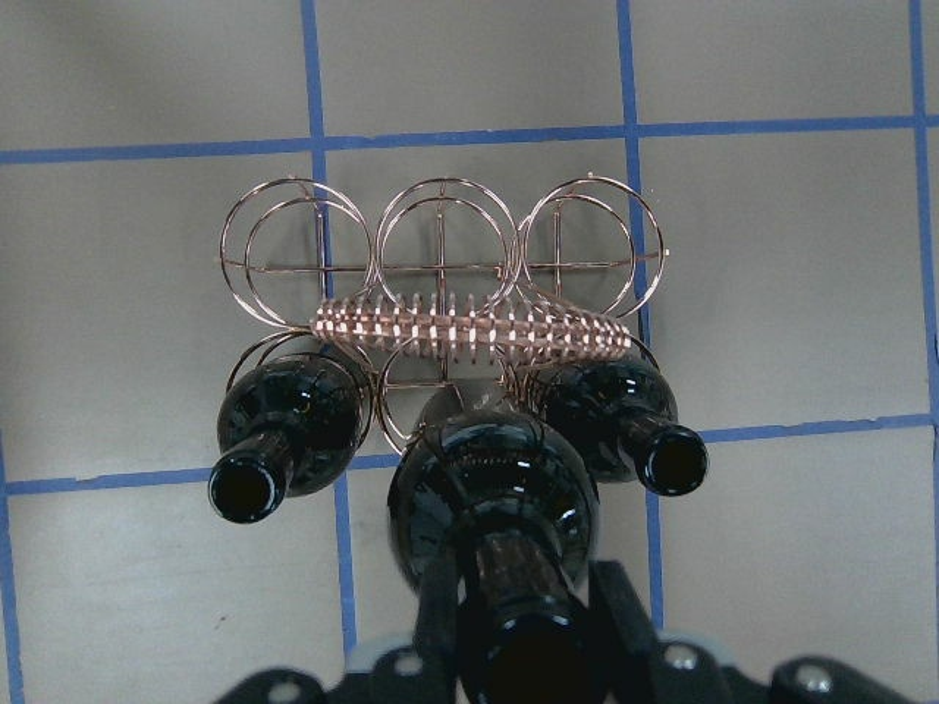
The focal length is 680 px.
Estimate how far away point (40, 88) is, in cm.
48.2
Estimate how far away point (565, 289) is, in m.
0.517
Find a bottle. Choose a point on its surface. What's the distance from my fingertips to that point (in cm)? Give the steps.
Where the fingertips would meet: pixel (524, 602), depth ≈ 16.0 cm
Bottle: pixel (291, 418), depth ≈ 31.4 cm
Ahead = object depth - fingertip depth = 31.4 - 16.0 = 15.4 cm
Right of the fingertips ≈ -9.7 cm
Down from the fingertips ≈ -2.7 cm
Total distance = √(ahead² + right² + down²) = √(15.4² + (-9.7)² + (-2.7)²) = 18.4 cm
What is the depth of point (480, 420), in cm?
23.4
